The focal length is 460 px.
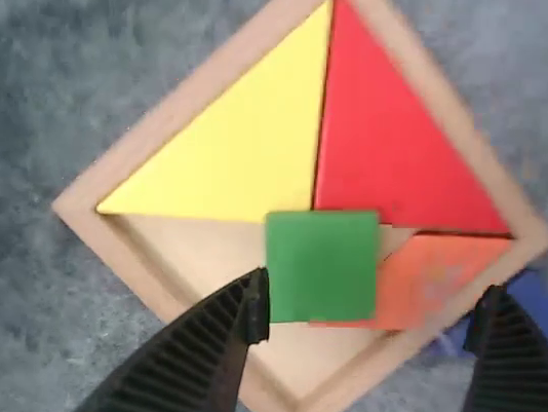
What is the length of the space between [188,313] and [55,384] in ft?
0.33

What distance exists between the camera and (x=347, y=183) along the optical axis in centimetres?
15.0

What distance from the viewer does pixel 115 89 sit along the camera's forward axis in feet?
0.50

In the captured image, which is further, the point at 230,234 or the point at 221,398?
the point at 230,234

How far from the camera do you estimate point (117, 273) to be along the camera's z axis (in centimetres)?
15.7

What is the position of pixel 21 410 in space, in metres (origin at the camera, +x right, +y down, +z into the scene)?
(-0.093, 0.075, 0.175)

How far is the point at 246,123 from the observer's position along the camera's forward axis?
5.78 inches

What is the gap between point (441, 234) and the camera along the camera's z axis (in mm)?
156

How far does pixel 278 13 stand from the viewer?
0.14 meters

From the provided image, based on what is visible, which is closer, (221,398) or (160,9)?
(221,398)

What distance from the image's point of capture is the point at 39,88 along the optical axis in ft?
0.51

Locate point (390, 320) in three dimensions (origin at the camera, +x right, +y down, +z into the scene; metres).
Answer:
(0.041, 0.040, 0.160)

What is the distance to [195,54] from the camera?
15.1 centimetres

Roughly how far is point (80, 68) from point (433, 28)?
114mm

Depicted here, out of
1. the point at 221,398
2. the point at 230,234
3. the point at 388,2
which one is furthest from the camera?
the point at 230,234

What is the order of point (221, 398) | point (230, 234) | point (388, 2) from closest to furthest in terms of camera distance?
point (221, 398)
point (388, 2)
point (230, 234)

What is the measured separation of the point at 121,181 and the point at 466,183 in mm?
112

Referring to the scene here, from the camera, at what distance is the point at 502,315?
0.10 metres

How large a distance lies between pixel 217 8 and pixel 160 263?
86 mm

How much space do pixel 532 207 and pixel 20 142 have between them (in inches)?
6.78

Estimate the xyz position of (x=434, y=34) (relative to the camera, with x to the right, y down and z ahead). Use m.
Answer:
(0.053, -0.056, 0.150)

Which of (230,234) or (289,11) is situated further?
(230,234)

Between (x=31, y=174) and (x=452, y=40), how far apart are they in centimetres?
14.6
